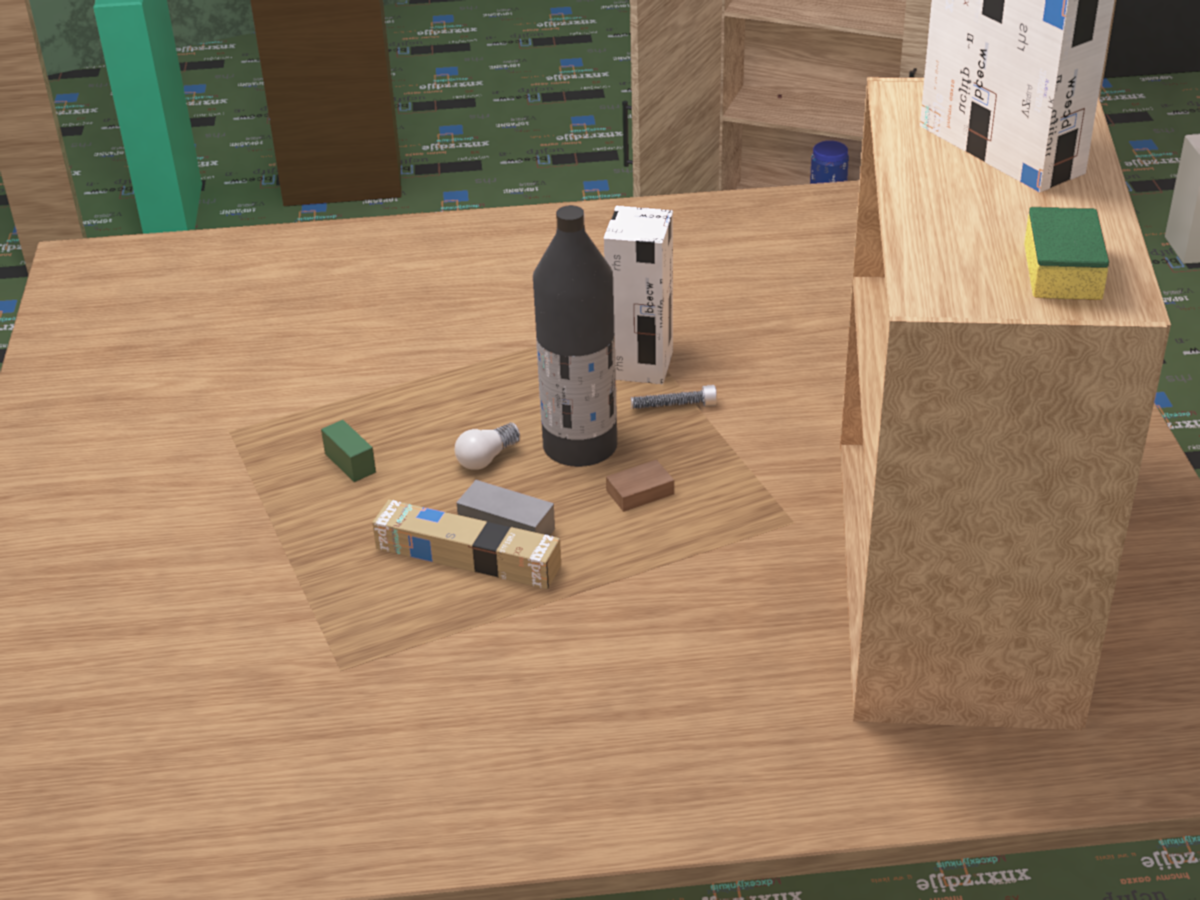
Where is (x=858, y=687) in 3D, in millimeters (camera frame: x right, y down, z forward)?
(246, 226, 1649)

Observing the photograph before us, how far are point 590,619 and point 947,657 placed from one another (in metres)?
0.38

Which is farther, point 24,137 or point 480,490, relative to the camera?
point 24,137

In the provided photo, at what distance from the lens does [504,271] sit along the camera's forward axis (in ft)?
7.65

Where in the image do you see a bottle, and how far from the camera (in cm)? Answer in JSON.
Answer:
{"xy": [575, 346], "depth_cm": 189.4}

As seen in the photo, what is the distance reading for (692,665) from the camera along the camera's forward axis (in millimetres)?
1743

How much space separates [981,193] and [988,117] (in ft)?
0.24

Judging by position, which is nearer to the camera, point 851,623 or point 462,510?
point 851,623

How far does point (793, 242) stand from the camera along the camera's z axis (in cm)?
237.0

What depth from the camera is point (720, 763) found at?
5.384 feet

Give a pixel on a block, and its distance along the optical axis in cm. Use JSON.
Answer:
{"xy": [640, 485], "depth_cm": 193.4}

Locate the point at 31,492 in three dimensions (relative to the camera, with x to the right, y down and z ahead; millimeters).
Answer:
(-651, 49, 1989)

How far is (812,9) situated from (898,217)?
2085mm

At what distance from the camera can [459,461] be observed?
1983 mm

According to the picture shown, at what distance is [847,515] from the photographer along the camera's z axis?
6.261ft

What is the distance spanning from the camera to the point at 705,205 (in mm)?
2455

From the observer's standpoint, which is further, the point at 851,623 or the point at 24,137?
the point at 24,137

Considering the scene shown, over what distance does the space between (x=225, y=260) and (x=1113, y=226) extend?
129.9 cm

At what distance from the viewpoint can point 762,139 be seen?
3.80 metres
